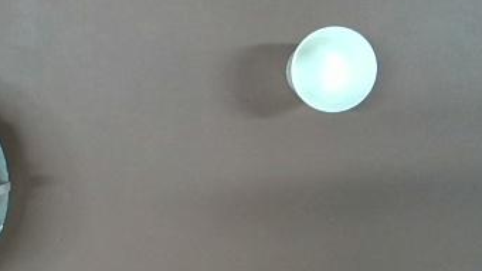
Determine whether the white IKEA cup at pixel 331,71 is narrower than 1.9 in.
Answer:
No.
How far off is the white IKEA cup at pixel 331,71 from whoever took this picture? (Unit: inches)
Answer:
About 20.3 in.
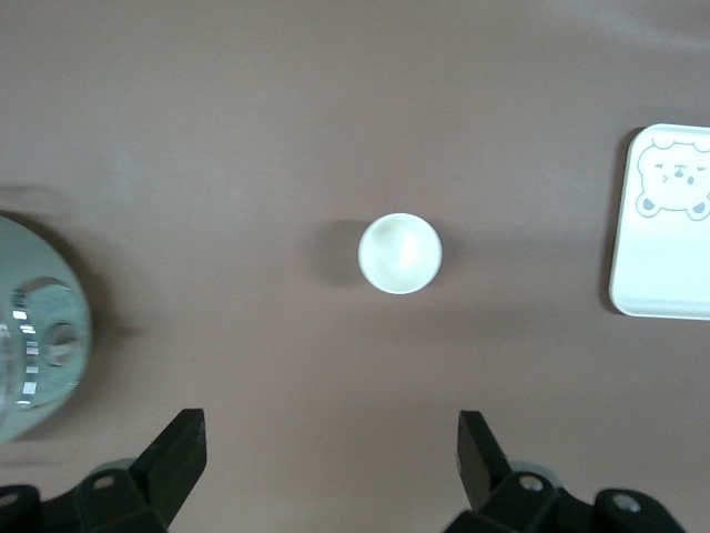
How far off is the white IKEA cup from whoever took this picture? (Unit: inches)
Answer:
About 16.8 in.
